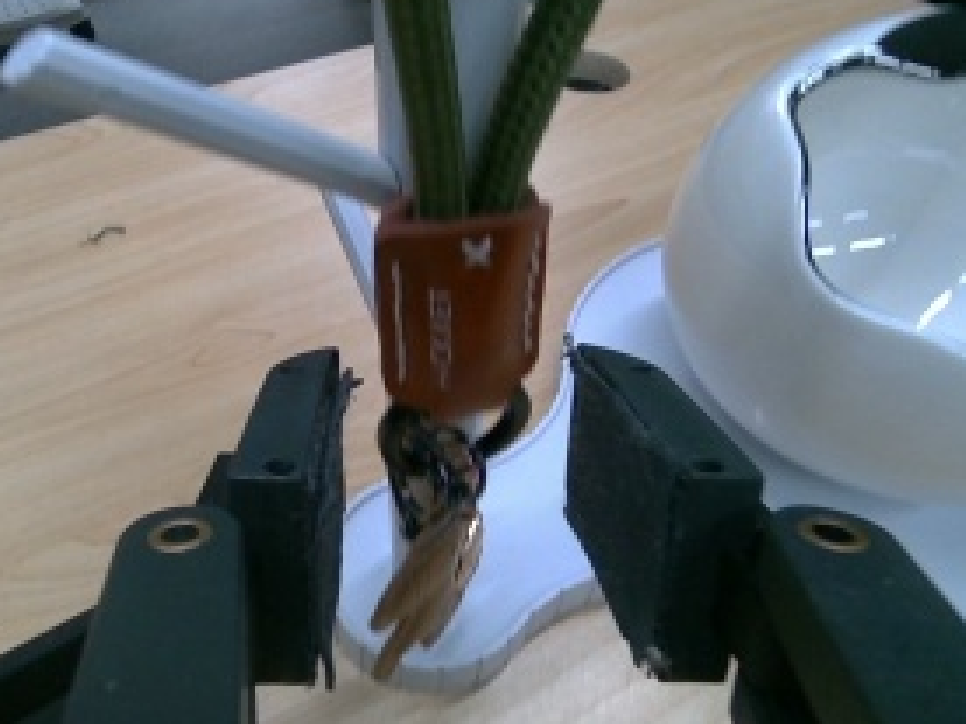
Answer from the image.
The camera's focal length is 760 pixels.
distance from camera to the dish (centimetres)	24.1
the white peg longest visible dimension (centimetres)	5.2
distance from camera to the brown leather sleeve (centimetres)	11.0
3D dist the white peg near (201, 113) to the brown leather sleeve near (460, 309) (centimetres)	4.4
